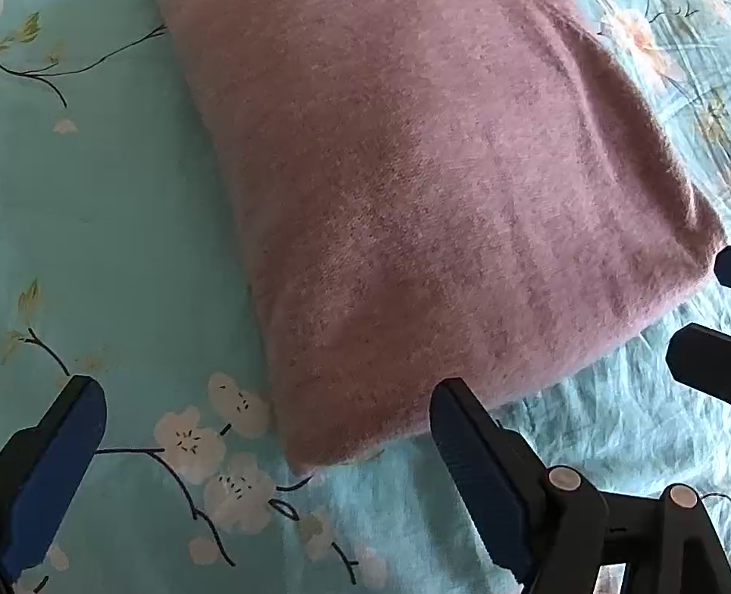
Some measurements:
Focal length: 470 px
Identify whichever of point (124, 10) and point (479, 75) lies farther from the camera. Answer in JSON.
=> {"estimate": "point (124, 10)"}
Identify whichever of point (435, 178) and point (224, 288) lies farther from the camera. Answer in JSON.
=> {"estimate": "point (224, 288)"}
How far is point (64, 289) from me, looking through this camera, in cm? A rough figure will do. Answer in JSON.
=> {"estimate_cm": 17}
